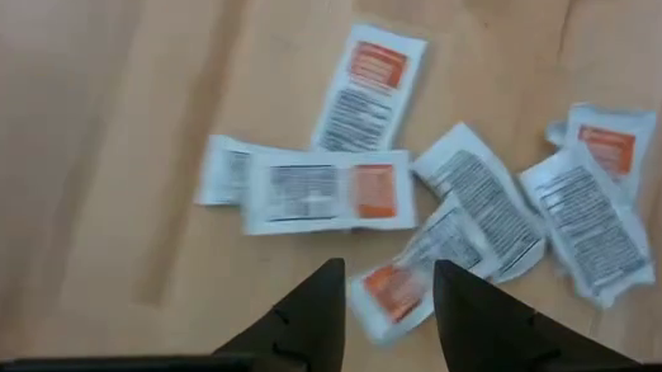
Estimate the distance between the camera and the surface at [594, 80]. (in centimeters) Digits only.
16.9
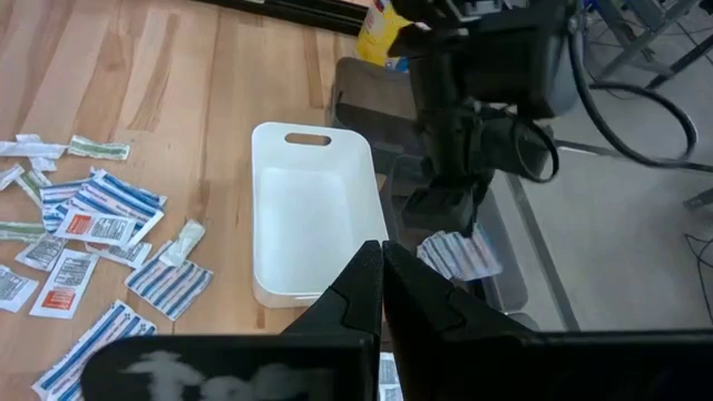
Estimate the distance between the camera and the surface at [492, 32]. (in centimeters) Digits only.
25.0
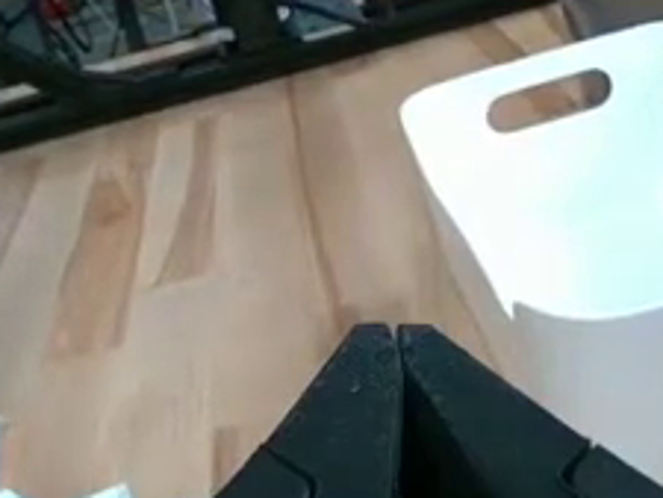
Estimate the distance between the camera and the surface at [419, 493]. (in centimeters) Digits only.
8.9
